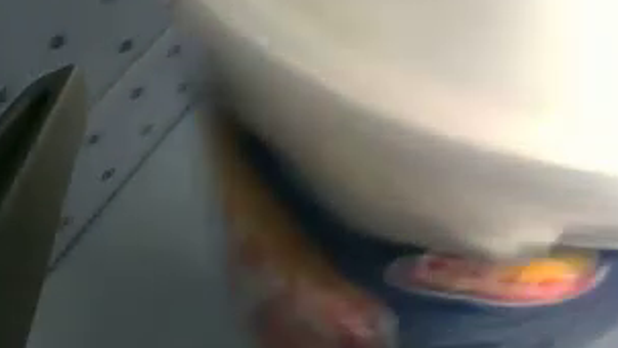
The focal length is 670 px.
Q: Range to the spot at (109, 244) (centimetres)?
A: Roughly 25.1 cm.
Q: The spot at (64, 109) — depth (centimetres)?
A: Roughly 10.9 cm.
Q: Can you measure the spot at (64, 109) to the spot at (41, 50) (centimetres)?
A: Roughly 9.3 cm.
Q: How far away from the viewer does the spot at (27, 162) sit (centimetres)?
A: Roughly 9.4 cm.
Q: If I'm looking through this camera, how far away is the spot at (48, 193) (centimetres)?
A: Roughly 10.2 cm.
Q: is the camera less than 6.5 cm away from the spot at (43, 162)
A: No.
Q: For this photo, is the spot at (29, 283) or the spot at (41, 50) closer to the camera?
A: The spot at (29, 283).
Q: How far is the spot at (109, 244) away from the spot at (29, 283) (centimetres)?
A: Roughly 15.9 cm.
